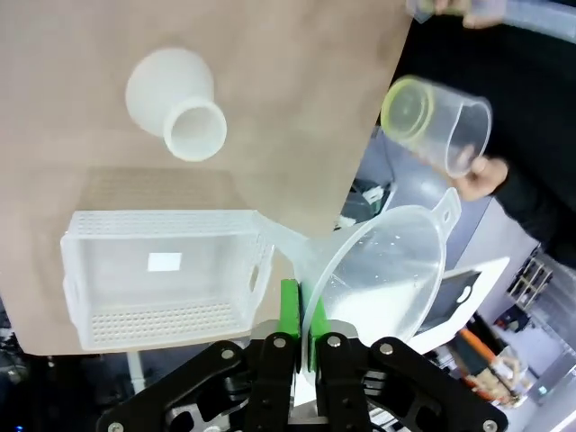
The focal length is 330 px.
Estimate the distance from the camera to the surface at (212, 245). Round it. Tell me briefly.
Looks like 50 cm.

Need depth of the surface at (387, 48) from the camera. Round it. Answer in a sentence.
The camera is 45 cm from the surface at (387, 48).

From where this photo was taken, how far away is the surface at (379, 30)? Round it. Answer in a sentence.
I'd say 42 cm.

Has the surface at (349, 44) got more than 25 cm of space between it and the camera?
Yes.

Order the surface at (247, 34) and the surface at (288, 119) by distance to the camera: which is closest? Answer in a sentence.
Pretty sure it's the surface at (247, 34).

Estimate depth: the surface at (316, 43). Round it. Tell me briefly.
Around 40 cm.

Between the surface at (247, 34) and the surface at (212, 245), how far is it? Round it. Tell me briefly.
Straight line: 32 cm.

